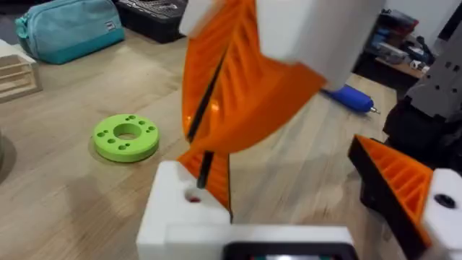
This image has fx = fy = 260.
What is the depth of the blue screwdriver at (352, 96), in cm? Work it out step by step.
True size ≈ 4.7 cm
Edges: (347, 108), (356, 90)
Size in pixels = √((356 - 347)² + (108 - 90)²) = 20 px
Depth = focal length · true size / size in pixels = 260 · 4.7 / 20 = 61.1 cm
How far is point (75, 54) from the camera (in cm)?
52.6
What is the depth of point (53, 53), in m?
0.488
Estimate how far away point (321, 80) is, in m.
0.104
